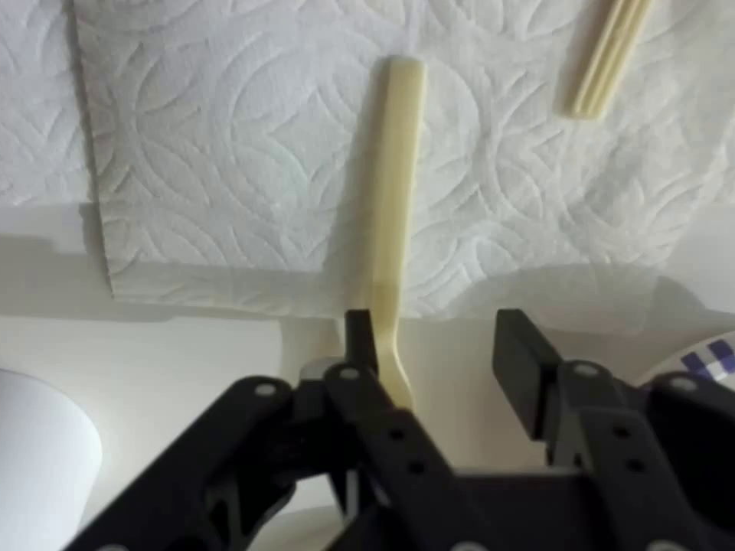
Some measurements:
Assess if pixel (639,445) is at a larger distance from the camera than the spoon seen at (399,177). no
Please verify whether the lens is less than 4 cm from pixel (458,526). no
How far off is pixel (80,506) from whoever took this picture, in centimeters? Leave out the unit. 20.3
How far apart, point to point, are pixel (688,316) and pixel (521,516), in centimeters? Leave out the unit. 15.4
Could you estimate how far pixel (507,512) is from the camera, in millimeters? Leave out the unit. 88
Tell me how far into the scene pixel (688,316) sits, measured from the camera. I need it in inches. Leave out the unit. 8.2
